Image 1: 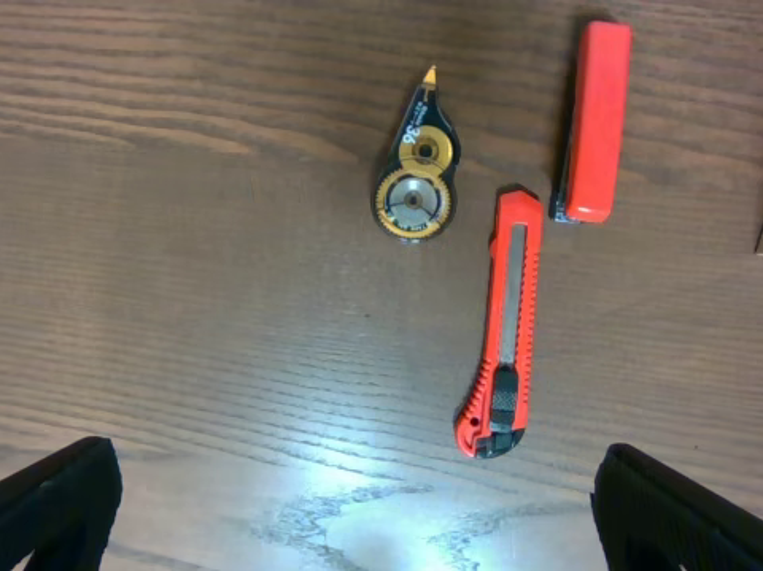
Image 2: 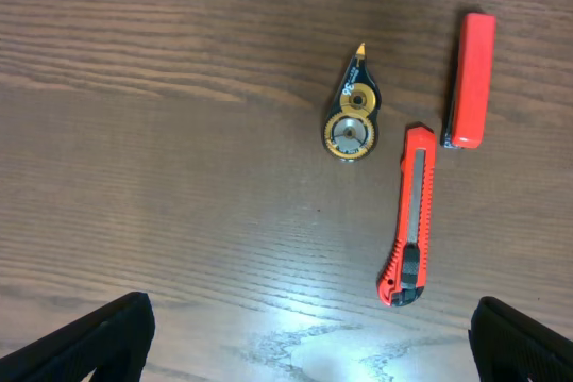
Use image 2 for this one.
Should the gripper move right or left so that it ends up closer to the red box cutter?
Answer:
Right
